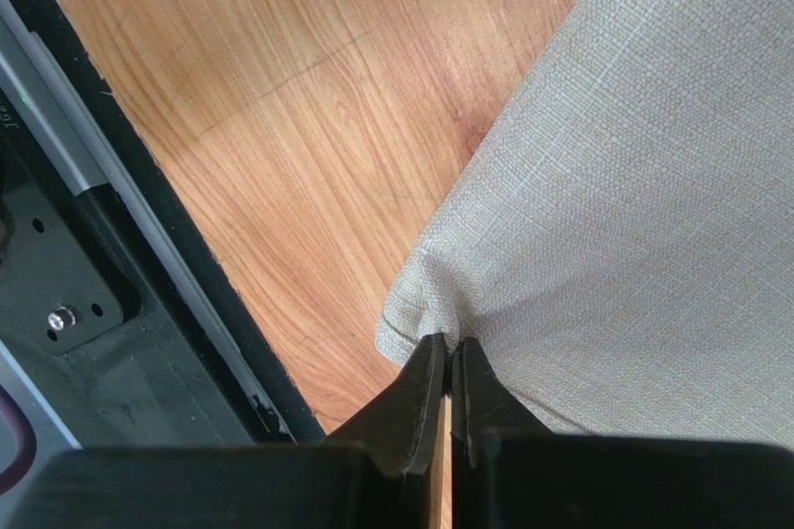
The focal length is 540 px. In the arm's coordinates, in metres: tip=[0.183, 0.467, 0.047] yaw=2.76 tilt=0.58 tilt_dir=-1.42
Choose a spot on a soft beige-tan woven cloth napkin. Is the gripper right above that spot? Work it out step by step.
Soft beige-tan woven cloth napkin: pixel (733, 236)
Going straight down, the gripper lands at: (473, 305)
Error right in the image: about 0.071 m
Error up in the image: about 0.031 m
Image right, in the arm's axes = (cos(yaw), sin(yaw)) = (cos(2.76), sin(2.76)) = (-0.928, 0.372)
Image up, in the arm's axes = (-sin(yaw), cos(yaw)) = (-0.372, -0.928)
Move = error right * image right + error up * image up = 0.071 * (-0.928, 0.372) + 0.031 * (-0.372, -0.928) = (-0.077, -0.002) m
Target = tip + move = (0.183, 0.467) + (-0.077, -0.002) = (0.106, 0.465) m
Length of the move = sqrt((-0.077)^2 + (-0.002)^2) = 0.077 m
Lined up (within 0.02 m)? 0.077 >= 0.02, so no
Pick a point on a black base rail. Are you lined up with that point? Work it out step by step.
Black base rail: pixel (108, 299)
Going straight down, the gripper lands at: (473, 305)
Error right in the image: about -0.155 m
Error up in the image: about -0.016 m
Image right, in the arm's axes = (cos(yaw), sin(yaw)) = (cos(2.76), sin(2.76)) = (-0.928, 0.372)
Image up, in the arm's axes = (-sin(yaw), cos(yaw)) = (-0.372, -0.928)
Move = error right * image right + error up * image up = -0.155 * (-0.928, 0.372) + (-0.016) * (-0.372, -0.928) = (0.150, -0.043) m
Target = tip + move = (0.183, 0.467) + (0.150, -0.043) = (0.333, 0.424) m
Length of the move = sqrt(0.150^2 + (-0.043)^2) = 0.156 m
Lined up (within 0.02 m)? 0.156 >= 0.02, so no
